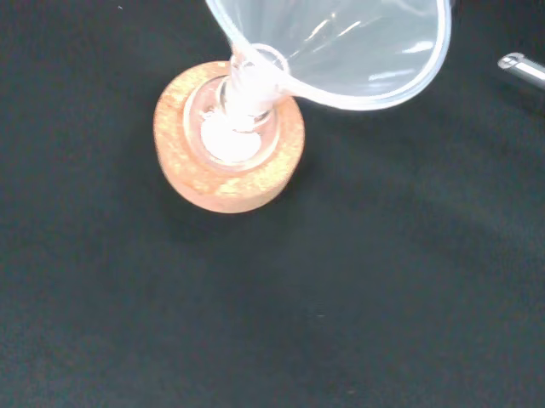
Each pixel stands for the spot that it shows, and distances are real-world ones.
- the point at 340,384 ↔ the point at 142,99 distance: 19.4 centimeters
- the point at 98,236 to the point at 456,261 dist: 20.3 centimeters
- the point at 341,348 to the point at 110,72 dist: 20.4 centimeters
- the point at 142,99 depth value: 30.2 centimeters
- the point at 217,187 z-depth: 26.7 centimeters
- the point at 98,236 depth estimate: 27.9 centimeters
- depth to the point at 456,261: 30.8 centimeters
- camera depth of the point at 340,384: 27.8 centimeters
